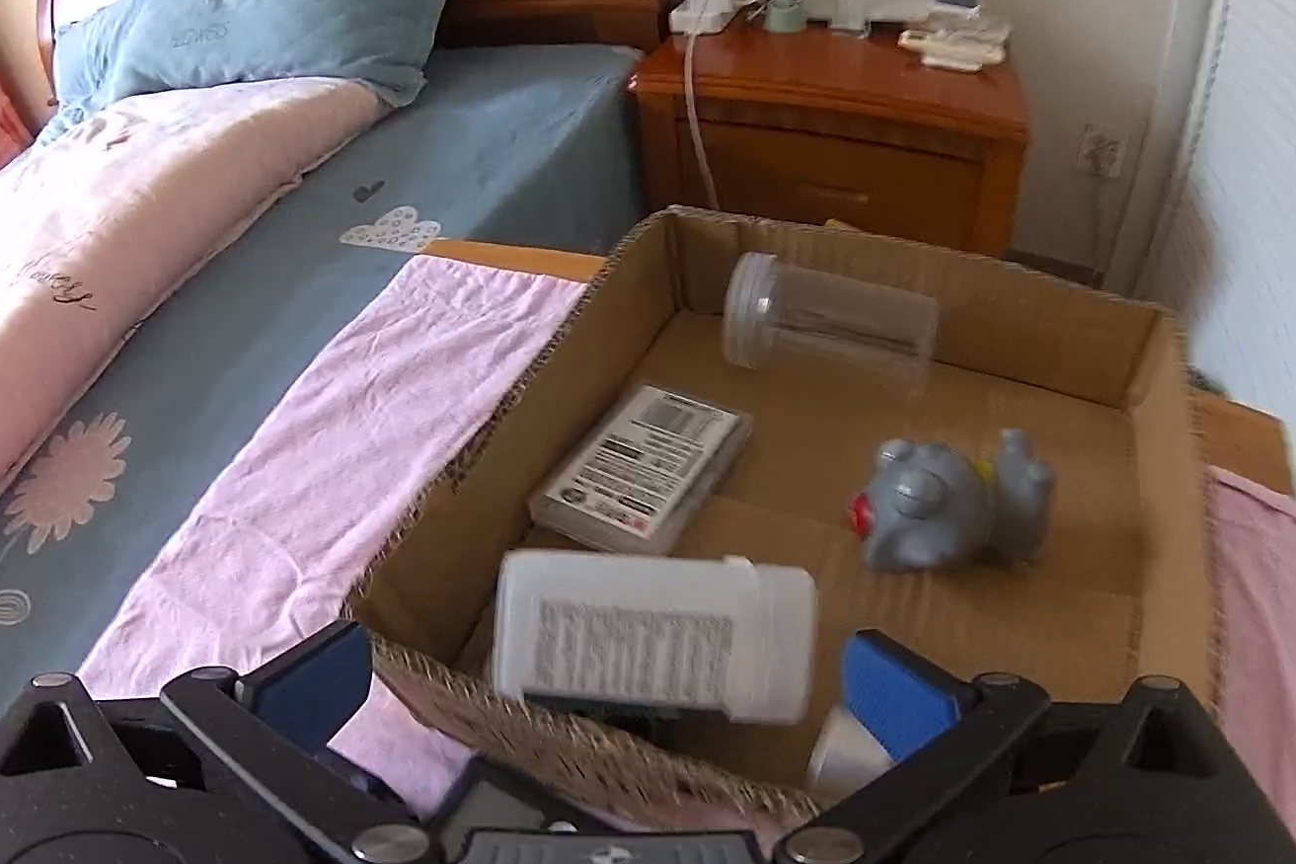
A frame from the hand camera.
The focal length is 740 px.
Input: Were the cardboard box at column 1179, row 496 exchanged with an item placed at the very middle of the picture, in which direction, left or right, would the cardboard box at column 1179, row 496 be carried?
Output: left
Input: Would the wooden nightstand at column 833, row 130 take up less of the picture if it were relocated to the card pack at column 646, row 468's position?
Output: no
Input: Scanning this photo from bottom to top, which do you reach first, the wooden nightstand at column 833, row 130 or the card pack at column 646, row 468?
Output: the card pack
